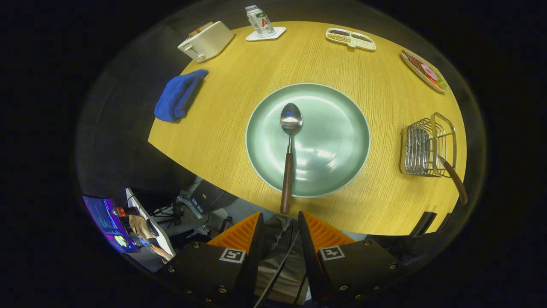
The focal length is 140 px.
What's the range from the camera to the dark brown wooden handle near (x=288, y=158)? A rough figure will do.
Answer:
Roughly 0.22 meters.
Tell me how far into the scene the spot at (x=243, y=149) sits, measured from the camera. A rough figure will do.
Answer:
Roughly 0.27 meters.
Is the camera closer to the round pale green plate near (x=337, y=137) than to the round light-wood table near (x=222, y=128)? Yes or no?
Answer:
Yes.
